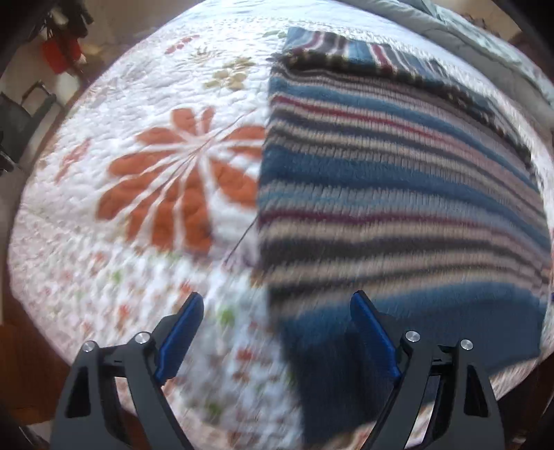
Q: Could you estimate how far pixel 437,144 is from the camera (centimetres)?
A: 16.7 centimeters
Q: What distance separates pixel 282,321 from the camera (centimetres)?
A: 12.7 centimeters
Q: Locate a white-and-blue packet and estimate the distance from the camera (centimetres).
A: There isn't a white-and-blue packet in this view.
